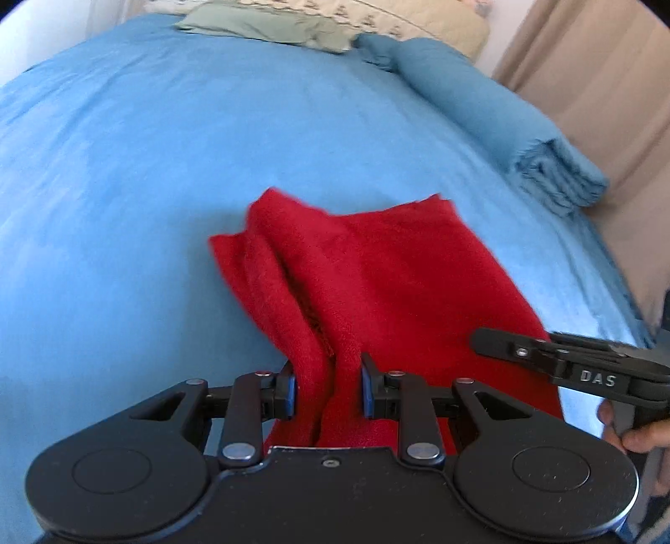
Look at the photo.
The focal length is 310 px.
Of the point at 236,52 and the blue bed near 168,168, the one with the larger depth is the point at 236,52.
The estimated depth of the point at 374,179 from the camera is 34.9 centimetres.
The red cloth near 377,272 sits 21.7 centimetres from the camera.
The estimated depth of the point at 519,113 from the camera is 55.0 centimetres.
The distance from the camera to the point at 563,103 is 78.6 centimetres.
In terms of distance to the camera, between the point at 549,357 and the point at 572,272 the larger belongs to the point at 572,272.
